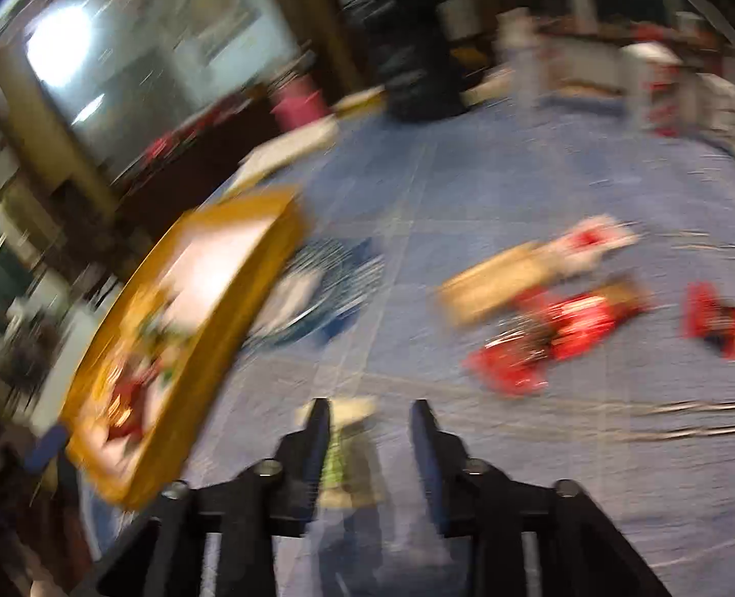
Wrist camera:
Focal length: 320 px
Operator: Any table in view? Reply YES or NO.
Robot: YES
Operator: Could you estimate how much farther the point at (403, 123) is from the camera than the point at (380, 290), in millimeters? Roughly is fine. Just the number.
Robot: 216
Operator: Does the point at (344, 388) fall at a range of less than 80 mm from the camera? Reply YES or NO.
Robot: NO
